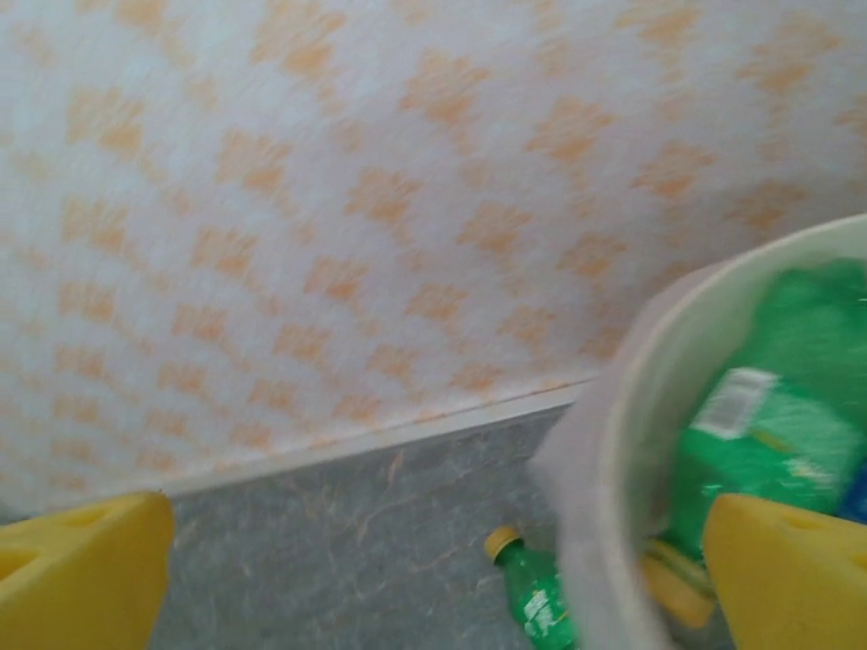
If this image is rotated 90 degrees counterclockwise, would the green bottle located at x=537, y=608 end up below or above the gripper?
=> above
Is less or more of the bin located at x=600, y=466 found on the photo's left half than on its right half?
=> less
